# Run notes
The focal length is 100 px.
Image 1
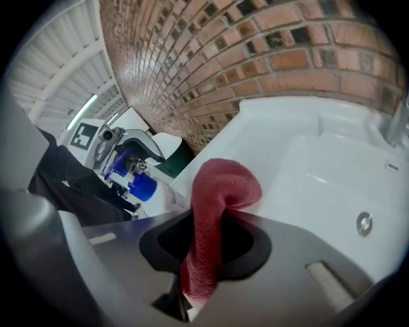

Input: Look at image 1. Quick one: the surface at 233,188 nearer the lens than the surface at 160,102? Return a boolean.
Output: True
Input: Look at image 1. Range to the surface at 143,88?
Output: 0.88 m
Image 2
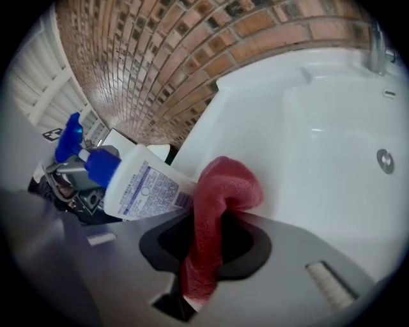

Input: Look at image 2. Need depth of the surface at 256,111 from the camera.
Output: 0.17 m
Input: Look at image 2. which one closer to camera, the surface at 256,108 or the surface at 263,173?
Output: The surface at 263,173
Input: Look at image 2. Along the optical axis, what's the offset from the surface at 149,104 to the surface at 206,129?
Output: -0.40 m
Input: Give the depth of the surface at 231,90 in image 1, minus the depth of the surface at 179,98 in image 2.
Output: -0.13 m
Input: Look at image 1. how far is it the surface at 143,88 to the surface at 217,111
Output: 1.06 m
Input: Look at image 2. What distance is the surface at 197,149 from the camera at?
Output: 0.22 m
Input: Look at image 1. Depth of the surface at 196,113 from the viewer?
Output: 0.66 m
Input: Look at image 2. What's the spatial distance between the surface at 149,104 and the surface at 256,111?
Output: 0.80 m
